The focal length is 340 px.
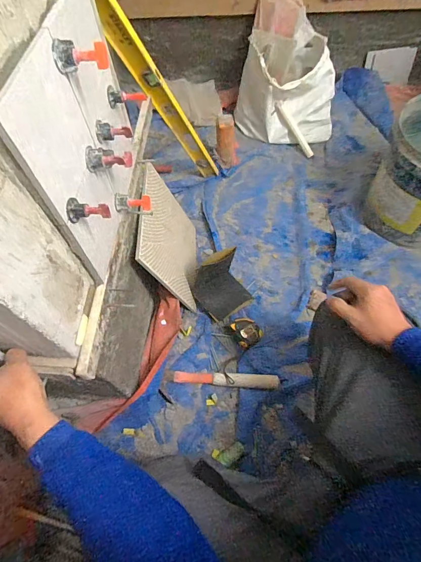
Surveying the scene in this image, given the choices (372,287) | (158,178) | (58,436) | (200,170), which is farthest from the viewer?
(200,170)

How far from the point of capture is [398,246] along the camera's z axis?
1000 millimetres

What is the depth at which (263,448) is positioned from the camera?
0.762 m

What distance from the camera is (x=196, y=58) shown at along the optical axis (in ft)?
4.407

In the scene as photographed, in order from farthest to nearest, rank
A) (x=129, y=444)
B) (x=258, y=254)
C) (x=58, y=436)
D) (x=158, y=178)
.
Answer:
(x=258, y=254) > (x=158, y=178) > (x=129, y=444) > (x=58, y=436)

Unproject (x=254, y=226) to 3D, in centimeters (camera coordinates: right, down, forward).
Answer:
(14.5, -17.8, 109.5)

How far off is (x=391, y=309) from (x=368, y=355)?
79 millimetres

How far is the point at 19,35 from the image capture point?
1.135 ft

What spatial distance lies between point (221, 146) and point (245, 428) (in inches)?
34.75

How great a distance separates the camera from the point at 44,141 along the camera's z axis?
363 millimetres

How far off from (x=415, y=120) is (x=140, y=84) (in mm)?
771

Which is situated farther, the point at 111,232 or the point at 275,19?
the point at 275,19

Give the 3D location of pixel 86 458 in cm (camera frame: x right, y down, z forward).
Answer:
(-15.3, 21.9, 41.3)

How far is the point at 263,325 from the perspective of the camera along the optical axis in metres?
0.911

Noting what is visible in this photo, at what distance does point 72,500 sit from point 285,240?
0.870 metres

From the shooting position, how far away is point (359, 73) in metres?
1.346

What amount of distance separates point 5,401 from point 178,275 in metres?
0.542

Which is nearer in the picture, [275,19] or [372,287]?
[372,287]

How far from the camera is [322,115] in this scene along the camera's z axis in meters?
1.218

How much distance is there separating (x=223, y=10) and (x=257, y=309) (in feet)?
3.546

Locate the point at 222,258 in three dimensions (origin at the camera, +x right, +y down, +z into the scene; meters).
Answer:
(0.033, -0.062, 0.917)

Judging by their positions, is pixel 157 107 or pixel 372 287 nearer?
pixel 372 287

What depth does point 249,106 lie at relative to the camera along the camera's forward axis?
122.7 centimetres
